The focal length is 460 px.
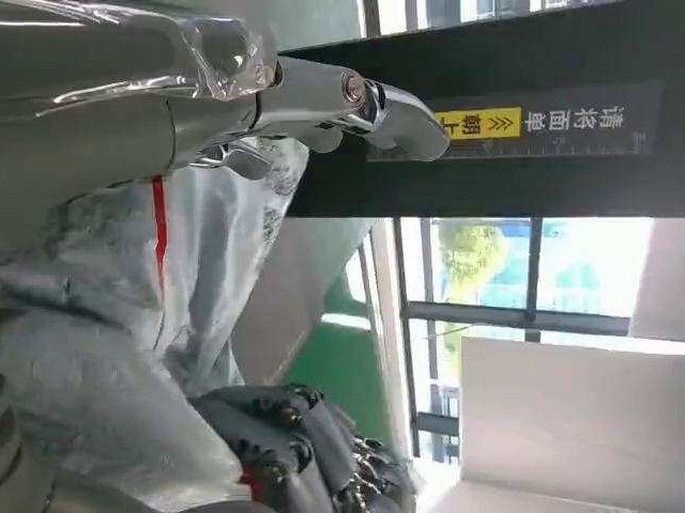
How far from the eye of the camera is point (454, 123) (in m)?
0.36

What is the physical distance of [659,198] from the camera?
34.4 centimetres

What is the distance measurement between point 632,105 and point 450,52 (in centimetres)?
13.3

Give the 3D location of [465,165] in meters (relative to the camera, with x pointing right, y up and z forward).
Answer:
(0.099, 0.074, 0.374)

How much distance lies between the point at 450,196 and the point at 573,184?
0.306 feet

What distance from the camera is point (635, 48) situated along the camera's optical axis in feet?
1.02

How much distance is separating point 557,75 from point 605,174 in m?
0.08

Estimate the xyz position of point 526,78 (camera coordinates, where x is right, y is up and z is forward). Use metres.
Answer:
(0.134, 0.131, 0.338)

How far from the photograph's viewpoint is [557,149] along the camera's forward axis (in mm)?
351

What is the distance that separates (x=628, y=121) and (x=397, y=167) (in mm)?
170

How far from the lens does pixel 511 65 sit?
1.109 feet

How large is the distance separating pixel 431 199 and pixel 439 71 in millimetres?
102

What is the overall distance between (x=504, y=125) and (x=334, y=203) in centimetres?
15.5

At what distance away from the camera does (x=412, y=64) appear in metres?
0.36

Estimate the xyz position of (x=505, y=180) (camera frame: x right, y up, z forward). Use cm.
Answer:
(13.0, 6.1, 37.0)

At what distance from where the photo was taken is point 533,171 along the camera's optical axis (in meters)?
0.36

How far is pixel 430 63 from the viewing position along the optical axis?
35.4 centimetres

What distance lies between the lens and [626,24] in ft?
1.01
